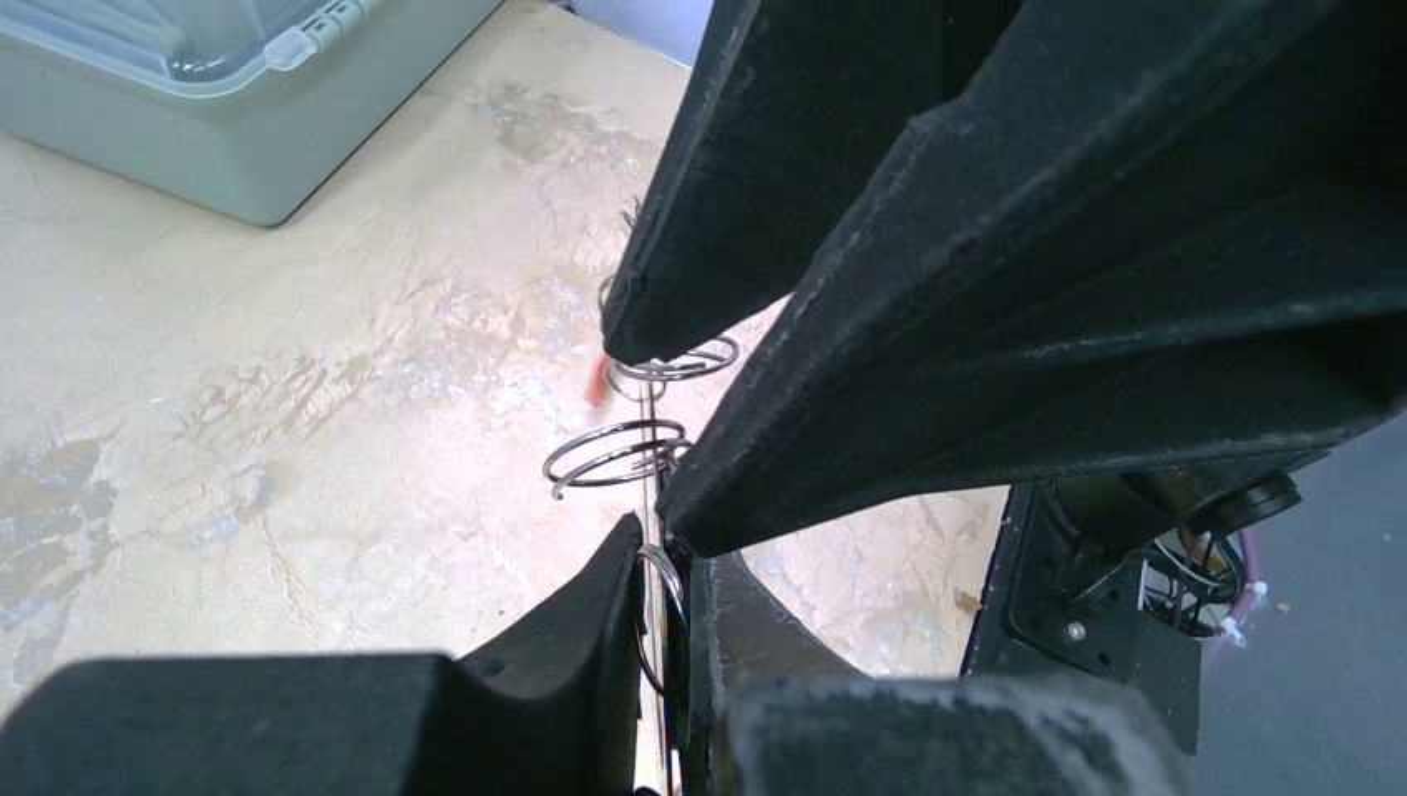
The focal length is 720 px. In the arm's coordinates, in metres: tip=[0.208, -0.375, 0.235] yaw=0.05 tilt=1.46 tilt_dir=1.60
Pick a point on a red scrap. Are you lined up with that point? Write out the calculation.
Red scrap: at (594, 380)
Spot straight below the gripper: (611, 728)
Error right in the image: about -0.025 m
Error up in the image: about 0.189 m
Image right, in the arm's axes = (cos(yaw), sin(yaw)) = (cos(0.05), sin(0.05)) = (0.999, 0.050)
Image up, in the arm's axes = (-sin(yaw), cos(yaw)) = (-0.050, 0.999)
Move = error right * image right + error up * image up = -0.025 * (0.999, 0.050) + 0.189 * (-0.050, 0.999) = (-0.034, 0.188) m
Goal = tip + move = (0.208, -0.375) + (-0.034, 0.188) = (0.174, -0.187) m
Distance to move = sqrt((-0.034)^2 + 0.188^2) = 0.191 m
Lined up (within 0.02 m)? 0.191 >= 0.02, so no
